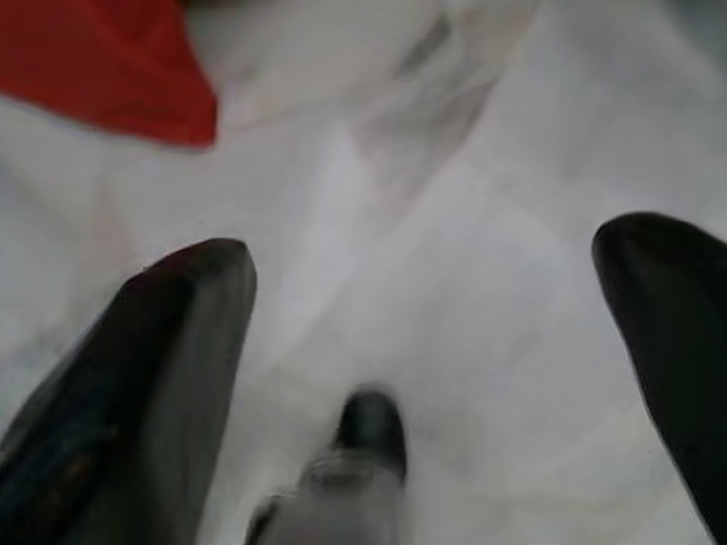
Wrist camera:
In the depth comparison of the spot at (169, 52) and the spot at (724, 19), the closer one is the spot at (169, 52).
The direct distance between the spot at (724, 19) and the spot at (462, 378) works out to 0.643 metres.
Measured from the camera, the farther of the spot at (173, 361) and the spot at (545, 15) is the spot at (545, 15).
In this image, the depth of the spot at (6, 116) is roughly 0.774 metres.
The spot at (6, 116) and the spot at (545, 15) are 0.728 metres apart.
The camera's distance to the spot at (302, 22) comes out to 0.734 metres.
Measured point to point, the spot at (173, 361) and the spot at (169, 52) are 0.583 metres apart.
